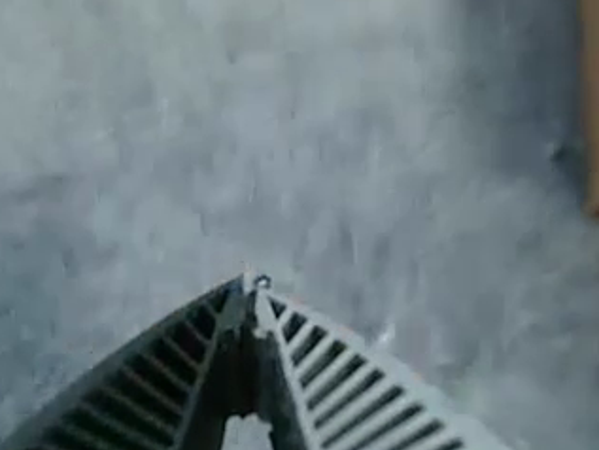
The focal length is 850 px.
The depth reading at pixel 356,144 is 22.0cm.
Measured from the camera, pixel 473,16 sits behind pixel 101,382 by 12.4cm.
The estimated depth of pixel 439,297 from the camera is 20.7cm.
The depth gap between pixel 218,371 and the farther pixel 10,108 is 11.4cm.
